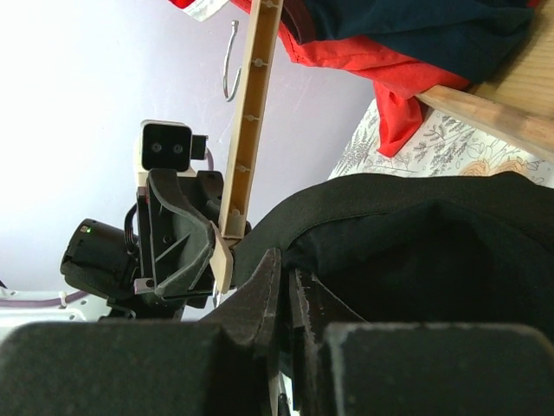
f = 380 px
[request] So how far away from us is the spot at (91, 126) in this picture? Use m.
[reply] Approx. 0.687 m
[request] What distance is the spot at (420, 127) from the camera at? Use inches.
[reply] Approx. 18.8 in
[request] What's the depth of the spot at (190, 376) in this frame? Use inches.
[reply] Approx. 1.2 in
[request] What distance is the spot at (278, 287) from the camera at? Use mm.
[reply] Approx. 101 mm
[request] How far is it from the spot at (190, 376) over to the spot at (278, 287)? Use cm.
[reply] Approx. 7.1 cm
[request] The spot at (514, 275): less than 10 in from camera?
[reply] Yes
